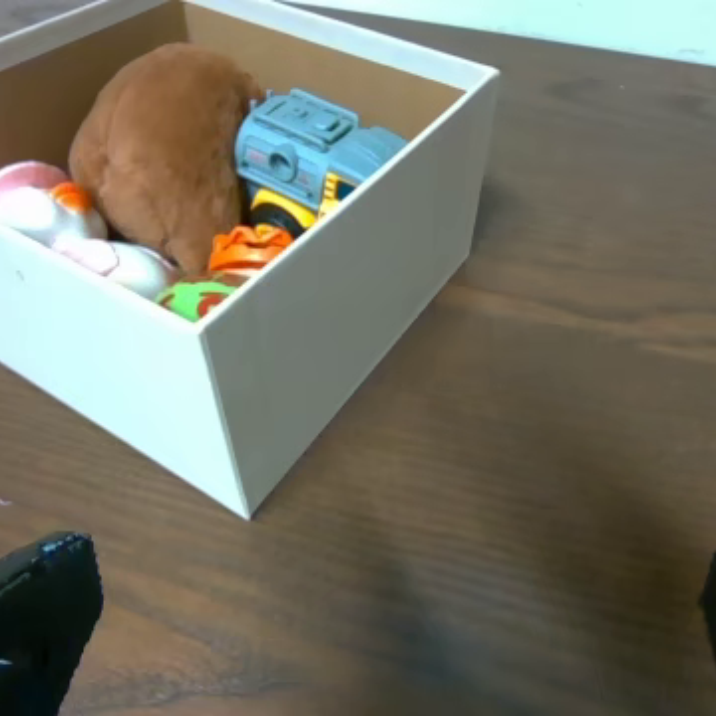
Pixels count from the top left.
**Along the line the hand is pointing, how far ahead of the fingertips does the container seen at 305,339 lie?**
about 127 mm

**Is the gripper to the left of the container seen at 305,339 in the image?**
no

